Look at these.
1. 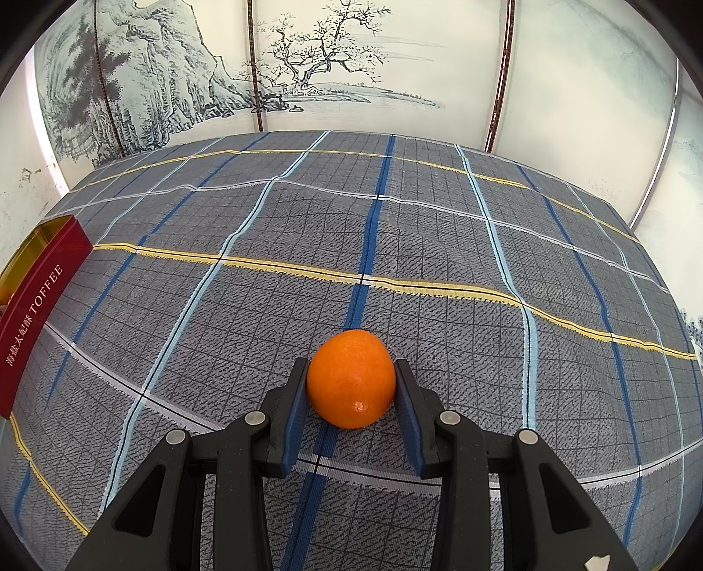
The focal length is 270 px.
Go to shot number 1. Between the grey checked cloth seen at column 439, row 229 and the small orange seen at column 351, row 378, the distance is 155 millimeters.
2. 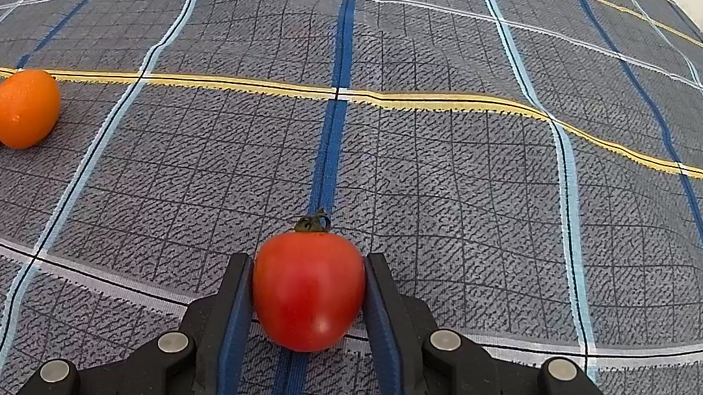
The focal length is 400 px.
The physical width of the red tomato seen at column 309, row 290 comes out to 33 millimeters.
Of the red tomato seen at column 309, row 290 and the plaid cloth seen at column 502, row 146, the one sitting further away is the plaid cloth.
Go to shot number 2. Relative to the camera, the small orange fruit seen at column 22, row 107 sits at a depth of 149 millimeters.
